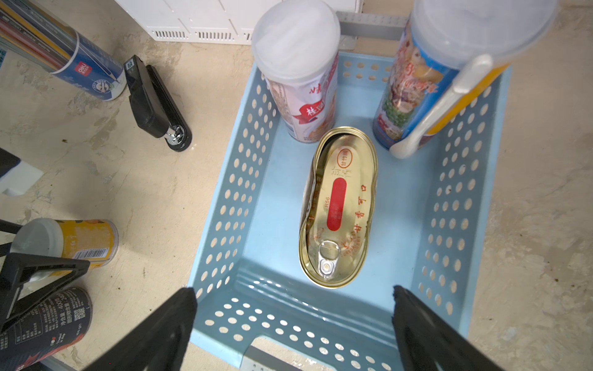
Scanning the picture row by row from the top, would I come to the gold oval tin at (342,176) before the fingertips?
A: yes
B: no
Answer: A
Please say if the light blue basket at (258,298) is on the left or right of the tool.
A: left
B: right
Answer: A
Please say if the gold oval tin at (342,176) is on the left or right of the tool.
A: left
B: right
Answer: B
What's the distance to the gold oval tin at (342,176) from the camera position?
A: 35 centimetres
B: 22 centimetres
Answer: B
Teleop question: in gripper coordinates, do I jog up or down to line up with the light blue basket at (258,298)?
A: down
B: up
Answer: A
